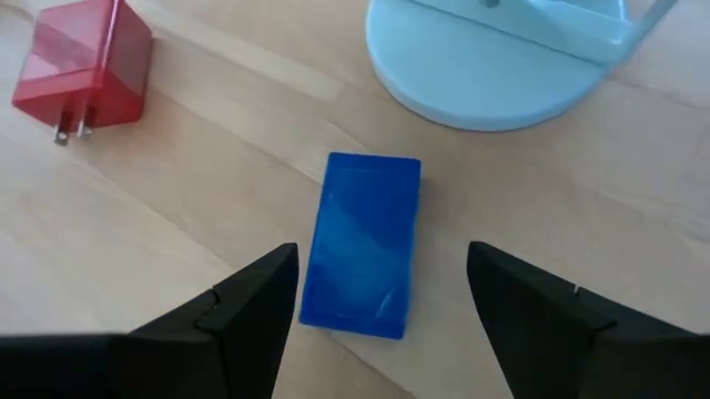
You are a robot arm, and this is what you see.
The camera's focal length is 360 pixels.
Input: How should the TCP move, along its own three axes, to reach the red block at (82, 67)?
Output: 5.2 inches to the left, then 2.1 inches up, then 2.9 inches forward.
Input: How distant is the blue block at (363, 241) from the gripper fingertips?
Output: ~0.5 inches.
